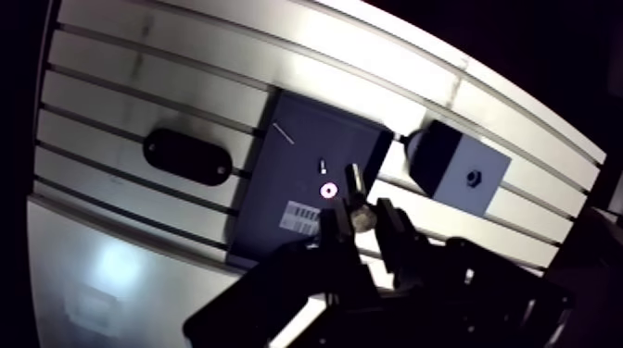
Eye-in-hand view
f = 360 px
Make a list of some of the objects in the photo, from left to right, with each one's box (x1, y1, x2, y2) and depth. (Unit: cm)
1. black oval plate: [143, 129, 233, 186], 36.7 cm
2. gray box: [227, 92, 393, 267], 38.2 cm
3. pink washer: [320, 182, 338, 199], 40.1 cm
4. gray box: [405, 120, 510, 216], 33.2 cm

